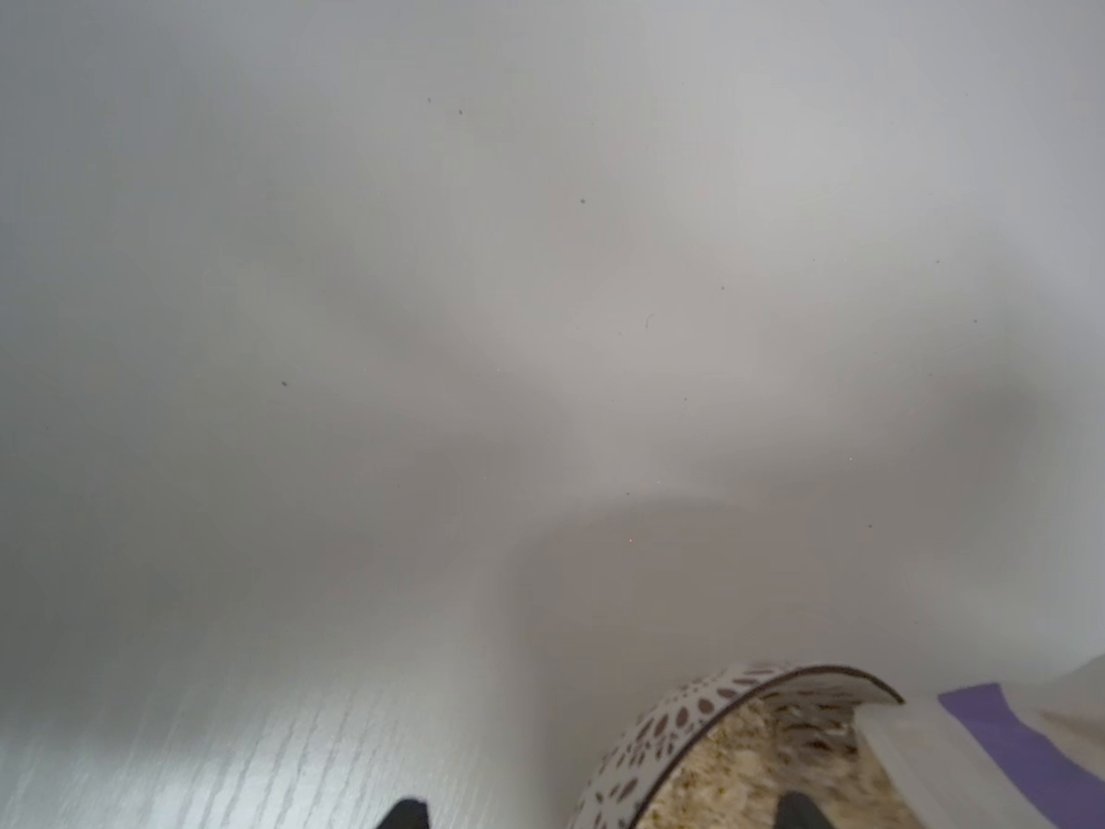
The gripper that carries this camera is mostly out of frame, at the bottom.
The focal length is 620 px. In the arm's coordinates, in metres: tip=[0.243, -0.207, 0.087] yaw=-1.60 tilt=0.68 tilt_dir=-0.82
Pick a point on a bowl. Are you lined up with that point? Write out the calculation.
Bowl: at (655, 748)
Going straight down, the gripper lands at: (468, 667)
Error right in the image ~ 0.026 m
Error up in the image ~ -0.007 m
Image right, in the arm's axes = (cos(yaw), sin(yaw)) = (cos(-1.60), sin(-1.60)) = (-0.029, -1.000)
Image up, in the arm's axes = (-sin(yaw), cos(yaw)) = (1.000, -0.029)
Move = error right * image right + error up * image up = 0.026 * (-0.029, -1.000) + (-0.007) * (1.000, -0.029) = (-0.008, -0.026) m
New position = tip + move = (0.243, -0.207) + (-0.008, -0.026) = (0.235, -0.233) m
Length of the move = sqrt((-0.008)**2 + (-0.026)**2) = 0.027 m
Lined up (within 0.02 m)? 0.027 >= 0.02, so no
